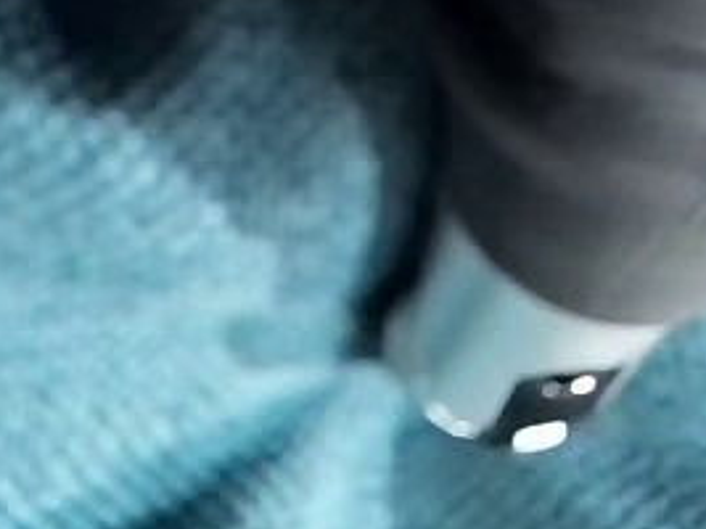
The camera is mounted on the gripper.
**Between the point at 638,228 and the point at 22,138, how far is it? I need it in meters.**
0.057 meters

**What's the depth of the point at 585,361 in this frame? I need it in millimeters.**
73 millimeters

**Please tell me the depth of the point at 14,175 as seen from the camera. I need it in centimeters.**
8.1 centimeters

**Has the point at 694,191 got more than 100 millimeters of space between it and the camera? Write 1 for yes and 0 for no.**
0

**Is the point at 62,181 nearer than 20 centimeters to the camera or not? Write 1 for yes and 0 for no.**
1

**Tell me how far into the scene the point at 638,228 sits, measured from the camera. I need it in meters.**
0.062 meters

